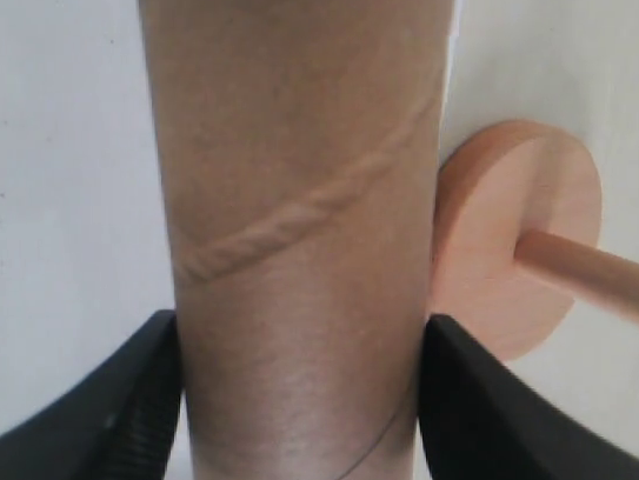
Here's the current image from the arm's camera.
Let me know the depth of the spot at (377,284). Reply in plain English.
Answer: The spot at (377,284) appears at a camera distance of 9.6 cm.
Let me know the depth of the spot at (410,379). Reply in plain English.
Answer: The spot at (410,379) appears at a camera distance of 11.1 cm.
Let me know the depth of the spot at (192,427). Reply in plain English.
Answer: The spot at (192,427) appears at a camera distance of 11.4 cm.
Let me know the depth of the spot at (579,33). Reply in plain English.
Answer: The spot at (579,33) appears at a camera distance of 31.3 cm.
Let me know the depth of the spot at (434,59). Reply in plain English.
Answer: The spot at (434,59) appears at a camera distance of 9.0 cm.
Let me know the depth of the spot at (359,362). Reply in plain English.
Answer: The spot at (359,362) appears at a camera distance of 9.9 cm.
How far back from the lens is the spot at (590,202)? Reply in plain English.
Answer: The distance from the camera to the spot at (590,202) is 32.5 cm.
